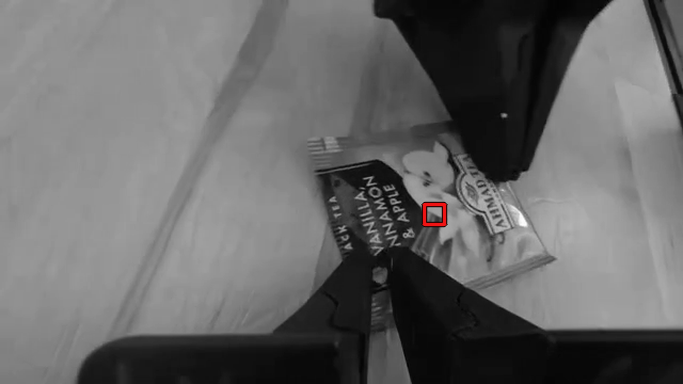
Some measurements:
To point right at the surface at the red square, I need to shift 19 mm right and 11 mm up.
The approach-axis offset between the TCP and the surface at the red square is 8 mm.
